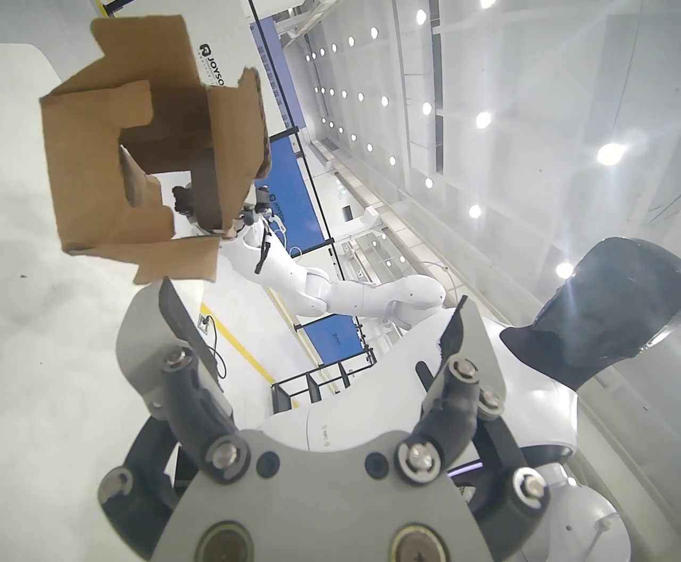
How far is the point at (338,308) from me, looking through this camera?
I'd say 0.62 metres.

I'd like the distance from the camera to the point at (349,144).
Maybe 7.03 metres.

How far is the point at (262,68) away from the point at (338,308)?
2.70 metres

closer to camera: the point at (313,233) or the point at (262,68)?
The point at (262,68) is nearer the lens.

